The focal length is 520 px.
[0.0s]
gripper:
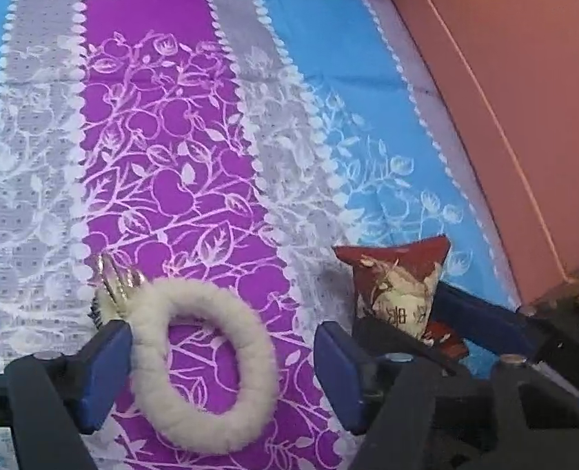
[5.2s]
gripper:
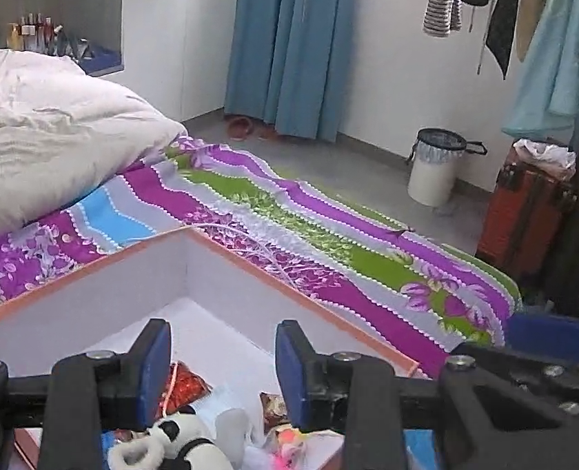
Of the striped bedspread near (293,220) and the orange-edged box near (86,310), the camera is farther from the striped bedspread.
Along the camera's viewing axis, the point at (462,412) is 8.5 cm out.
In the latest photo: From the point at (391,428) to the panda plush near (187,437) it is 40.9 cm.
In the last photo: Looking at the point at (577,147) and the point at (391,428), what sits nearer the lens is the point at (391,428).
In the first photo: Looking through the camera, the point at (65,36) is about 23.5 cm away.
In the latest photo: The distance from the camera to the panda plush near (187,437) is 44.2 cm.
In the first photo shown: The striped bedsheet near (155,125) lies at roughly 22.6 cm from the camera.
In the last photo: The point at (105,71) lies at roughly 185.0 cm from the camera.
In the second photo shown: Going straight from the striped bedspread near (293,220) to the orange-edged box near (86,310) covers 43.0 cm.
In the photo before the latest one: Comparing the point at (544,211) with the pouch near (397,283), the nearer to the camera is the pouch near (397,283).
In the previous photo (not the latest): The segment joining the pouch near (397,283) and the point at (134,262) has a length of 10.2 cm.
